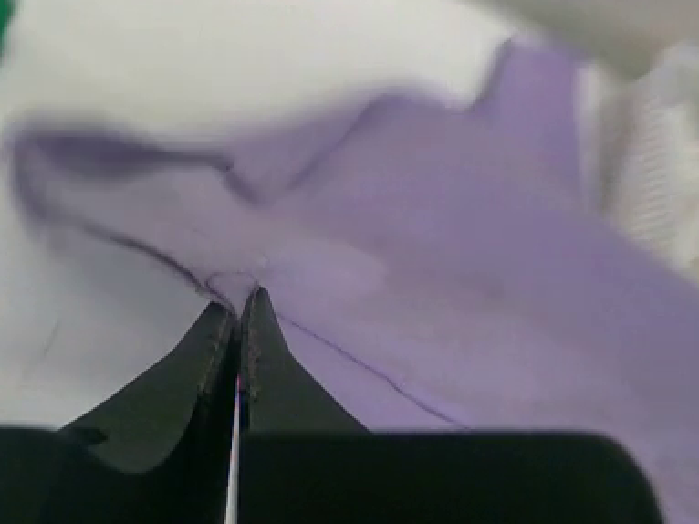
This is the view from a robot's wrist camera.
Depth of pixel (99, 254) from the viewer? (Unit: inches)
19.4 inches
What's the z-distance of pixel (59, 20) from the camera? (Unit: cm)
48.7 centimeters
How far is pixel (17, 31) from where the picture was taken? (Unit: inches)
18.4 inches
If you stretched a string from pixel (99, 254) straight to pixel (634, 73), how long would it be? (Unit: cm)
72.3 centimeters
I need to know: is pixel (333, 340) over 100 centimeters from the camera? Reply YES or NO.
NO
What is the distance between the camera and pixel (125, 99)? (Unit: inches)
20.2 inches
